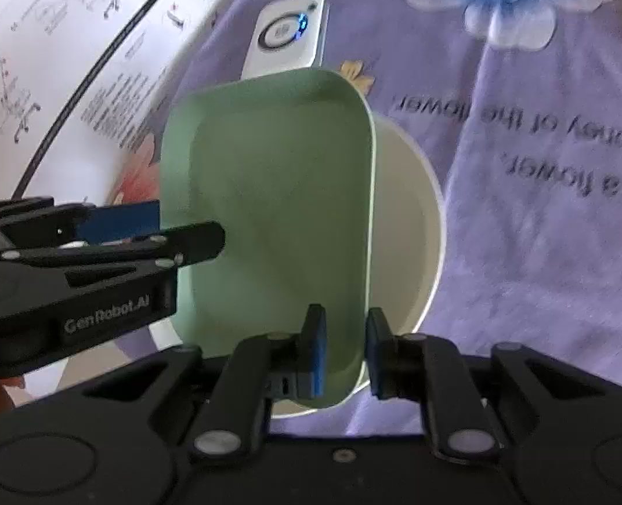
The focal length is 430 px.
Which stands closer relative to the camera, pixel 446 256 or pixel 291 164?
pixel 291 164

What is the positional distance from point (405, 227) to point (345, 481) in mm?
171

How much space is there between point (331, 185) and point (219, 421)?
0.385 feet

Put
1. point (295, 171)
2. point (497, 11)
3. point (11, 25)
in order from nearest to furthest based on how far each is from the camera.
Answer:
point (295, 171), point (497, 11), point (11, 25)

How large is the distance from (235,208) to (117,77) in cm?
27.8

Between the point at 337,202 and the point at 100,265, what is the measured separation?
9.0cm

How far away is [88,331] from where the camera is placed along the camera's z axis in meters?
0.121

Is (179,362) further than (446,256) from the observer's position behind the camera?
No

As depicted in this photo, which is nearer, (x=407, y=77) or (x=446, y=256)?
(x=446, y=256)

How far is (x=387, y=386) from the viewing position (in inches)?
3.96

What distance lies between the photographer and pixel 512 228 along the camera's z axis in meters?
0.206

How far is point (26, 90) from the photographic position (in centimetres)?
32.8

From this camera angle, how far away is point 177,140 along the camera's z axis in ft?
0.675

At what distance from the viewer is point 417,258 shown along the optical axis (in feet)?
0.664

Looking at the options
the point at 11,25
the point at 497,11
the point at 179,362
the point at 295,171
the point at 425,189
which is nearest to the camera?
the point at 179,362

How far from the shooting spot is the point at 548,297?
7.43 inches

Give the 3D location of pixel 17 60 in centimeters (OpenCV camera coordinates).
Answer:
(-29.2, -17.7, 31.9)

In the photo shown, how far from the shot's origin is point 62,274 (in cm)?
12.5

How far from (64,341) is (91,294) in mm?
17

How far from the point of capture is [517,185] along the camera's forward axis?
0.694 feet

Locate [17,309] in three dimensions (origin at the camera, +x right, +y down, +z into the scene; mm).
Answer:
(-82, 18, 99)

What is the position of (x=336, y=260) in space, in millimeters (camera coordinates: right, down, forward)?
(10, 3, 162)

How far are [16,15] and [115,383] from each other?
43.4cm
